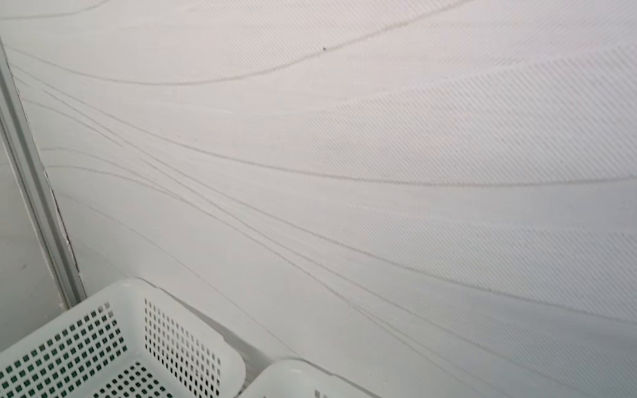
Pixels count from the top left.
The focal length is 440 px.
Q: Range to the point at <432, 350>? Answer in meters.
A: 0.408 m
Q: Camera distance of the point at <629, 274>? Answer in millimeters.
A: 305 mm
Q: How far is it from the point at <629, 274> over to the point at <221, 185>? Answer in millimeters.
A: 313 mm
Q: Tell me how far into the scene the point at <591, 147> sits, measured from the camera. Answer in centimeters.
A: 28.0 cm
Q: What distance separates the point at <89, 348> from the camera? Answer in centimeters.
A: 56.5 cm
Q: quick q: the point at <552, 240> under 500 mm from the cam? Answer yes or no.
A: yes
